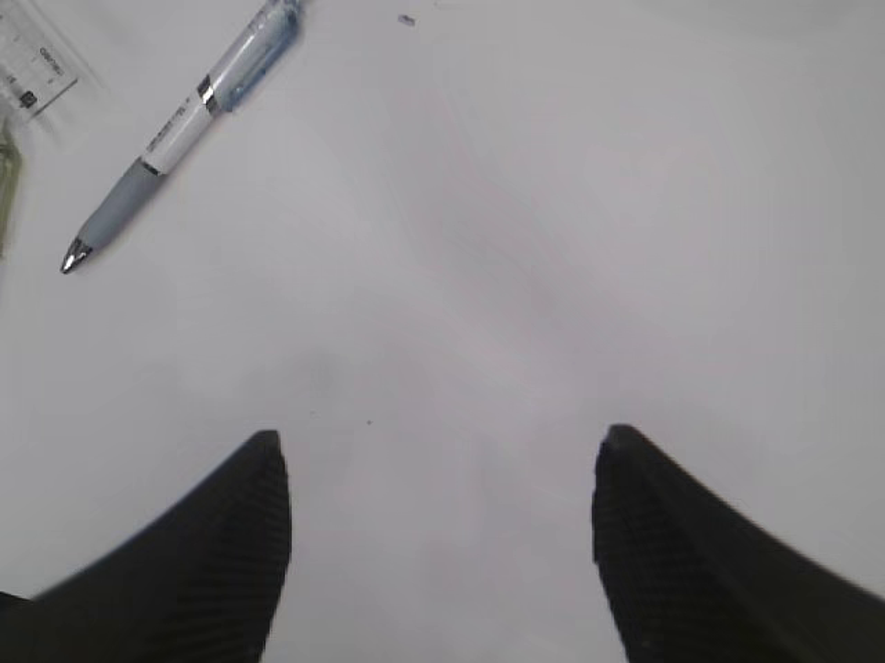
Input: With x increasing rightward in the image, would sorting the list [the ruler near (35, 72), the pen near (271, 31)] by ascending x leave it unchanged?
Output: yes
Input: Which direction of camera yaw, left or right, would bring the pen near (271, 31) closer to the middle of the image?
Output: left
